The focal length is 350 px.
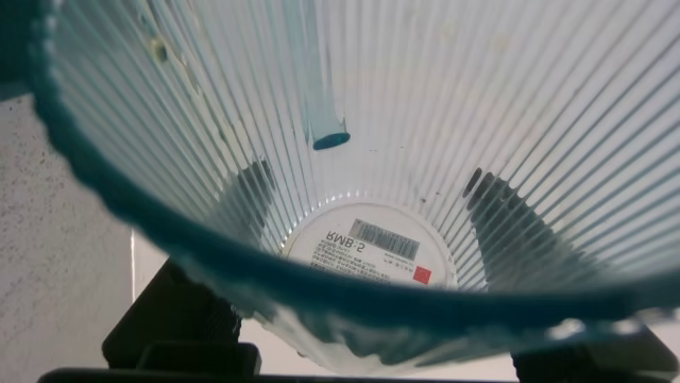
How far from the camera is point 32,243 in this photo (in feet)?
0.859

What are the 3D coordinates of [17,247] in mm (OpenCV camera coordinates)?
(-232, 38, 247)

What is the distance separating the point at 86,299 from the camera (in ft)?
1.368

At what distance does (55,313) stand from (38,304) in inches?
1.83

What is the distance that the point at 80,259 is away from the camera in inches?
13.91

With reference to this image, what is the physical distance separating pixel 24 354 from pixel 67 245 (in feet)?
0.399

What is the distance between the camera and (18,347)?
0.313 meters

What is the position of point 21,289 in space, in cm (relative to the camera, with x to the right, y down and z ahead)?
(-25.6, 7.6, 27.7)

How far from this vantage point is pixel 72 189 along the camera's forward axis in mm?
284

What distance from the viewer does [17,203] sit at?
0.227 m

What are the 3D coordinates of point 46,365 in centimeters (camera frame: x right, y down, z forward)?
(-33.1, 19.3, 38.8)

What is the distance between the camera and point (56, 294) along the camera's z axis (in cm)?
33.5

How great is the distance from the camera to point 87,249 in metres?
0.360

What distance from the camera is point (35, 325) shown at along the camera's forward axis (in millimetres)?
323
